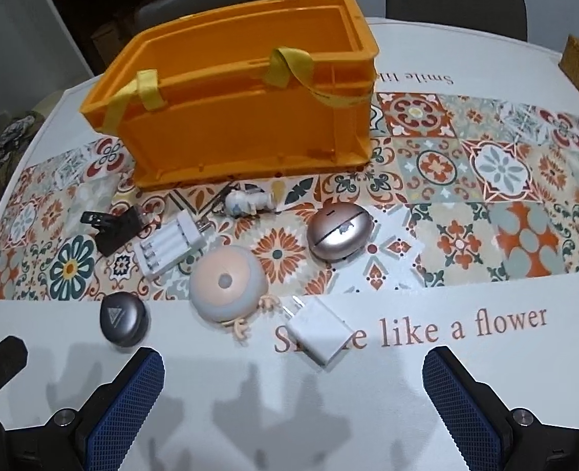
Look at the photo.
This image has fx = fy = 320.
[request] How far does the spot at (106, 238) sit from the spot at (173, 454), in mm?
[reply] 244 mm
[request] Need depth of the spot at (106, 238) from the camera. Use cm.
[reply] 32.2 cm
